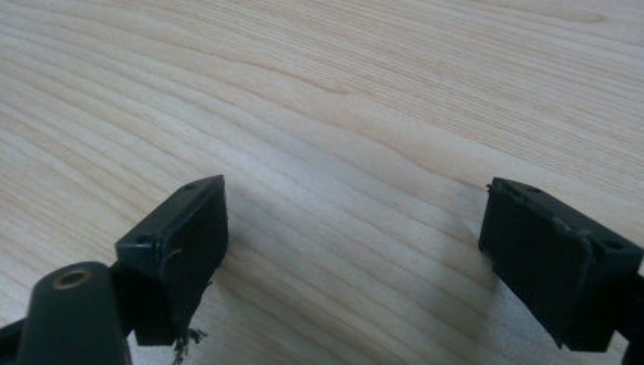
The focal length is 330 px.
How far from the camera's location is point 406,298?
0.100 metres

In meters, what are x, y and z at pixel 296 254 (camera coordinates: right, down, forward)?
(-0.008, 0.023, 0.106)

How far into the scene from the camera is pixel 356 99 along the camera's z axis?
13.2 centimetres

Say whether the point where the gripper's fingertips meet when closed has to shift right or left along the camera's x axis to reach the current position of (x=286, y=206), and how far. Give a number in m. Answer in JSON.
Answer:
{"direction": "left", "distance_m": 0.021}

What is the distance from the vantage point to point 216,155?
0.395 ft

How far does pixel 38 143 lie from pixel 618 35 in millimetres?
246

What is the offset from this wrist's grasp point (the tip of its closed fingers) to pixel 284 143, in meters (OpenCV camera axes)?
(-0.022, -0.021, 0.010)

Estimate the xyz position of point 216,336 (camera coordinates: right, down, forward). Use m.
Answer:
(-0.031, 0.045, 0.096)

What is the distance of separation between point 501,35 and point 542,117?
1.82 inches

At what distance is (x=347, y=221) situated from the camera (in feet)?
0.362

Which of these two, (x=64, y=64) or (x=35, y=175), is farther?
(x=64, y=64)

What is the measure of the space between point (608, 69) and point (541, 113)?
0.138ft

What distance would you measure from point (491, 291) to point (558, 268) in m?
0.040

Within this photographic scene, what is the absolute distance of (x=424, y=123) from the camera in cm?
12.6

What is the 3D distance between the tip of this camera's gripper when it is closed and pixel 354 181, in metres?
0.008

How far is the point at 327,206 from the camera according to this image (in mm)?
113

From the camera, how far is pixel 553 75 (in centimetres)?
13.7

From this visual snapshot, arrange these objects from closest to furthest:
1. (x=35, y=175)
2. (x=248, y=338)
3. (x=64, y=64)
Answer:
(x=248, y=338) < (x=35, y=175) < (x=64, y=64)

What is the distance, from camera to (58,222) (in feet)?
0.357

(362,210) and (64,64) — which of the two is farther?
(64,64)

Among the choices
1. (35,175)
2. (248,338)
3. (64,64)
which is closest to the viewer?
(248,338)

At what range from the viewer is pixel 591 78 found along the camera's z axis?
13.6 cm

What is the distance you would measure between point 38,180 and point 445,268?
14.2 cm

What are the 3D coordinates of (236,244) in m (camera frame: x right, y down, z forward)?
(-0.028, 0.020, 0.107)

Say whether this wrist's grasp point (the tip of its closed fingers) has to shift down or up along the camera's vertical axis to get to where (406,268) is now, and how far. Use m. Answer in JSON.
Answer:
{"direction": "down", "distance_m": 0.021}
